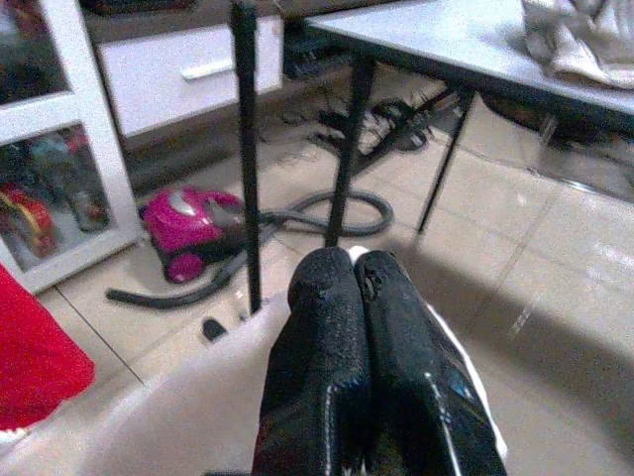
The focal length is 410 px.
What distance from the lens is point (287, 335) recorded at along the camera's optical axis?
2.67 inches

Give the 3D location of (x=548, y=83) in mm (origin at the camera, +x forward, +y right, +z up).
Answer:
(404, 229, 156)

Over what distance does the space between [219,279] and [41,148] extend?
1.653 feet

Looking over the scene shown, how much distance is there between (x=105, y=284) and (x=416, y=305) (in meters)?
1.11

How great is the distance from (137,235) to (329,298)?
1.20 metres

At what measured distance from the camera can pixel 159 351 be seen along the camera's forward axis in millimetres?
911

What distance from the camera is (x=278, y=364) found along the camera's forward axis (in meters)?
0.06

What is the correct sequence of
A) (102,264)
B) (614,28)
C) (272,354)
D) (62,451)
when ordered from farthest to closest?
(102,264) → (62,451) → (614,28) → (272,354)

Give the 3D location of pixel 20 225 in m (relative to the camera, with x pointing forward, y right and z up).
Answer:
(0.958, -0.720, 0.032)

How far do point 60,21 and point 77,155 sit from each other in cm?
30.2

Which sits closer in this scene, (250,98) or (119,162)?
(250,98)

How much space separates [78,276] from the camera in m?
1.03

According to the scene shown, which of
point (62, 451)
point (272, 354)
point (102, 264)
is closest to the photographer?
point (272, 354)

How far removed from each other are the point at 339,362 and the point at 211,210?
107.5 cm

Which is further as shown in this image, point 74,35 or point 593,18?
point 74,35

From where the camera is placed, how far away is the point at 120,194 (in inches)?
42.48

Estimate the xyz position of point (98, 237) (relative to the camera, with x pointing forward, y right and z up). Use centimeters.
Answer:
(107.1, -59.4, 0.4)

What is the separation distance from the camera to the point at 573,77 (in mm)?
412

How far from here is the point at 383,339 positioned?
0.06 m

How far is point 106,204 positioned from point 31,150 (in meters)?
0.22

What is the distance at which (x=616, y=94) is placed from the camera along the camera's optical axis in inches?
15.51

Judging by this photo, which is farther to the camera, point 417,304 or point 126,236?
point 126,236

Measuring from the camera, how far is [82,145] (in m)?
0.96
